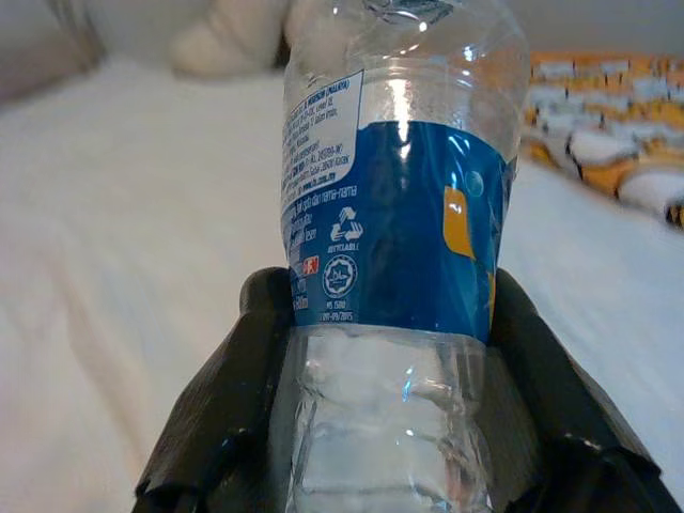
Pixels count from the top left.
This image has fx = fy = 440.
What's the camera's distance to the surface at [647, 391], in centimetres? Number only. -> 28
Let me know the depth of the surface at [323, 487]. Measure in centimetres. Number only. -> 7
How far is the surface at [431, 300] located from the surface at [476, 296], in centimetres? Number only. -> 1
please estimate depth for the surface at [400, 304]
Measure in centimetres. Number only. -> 7
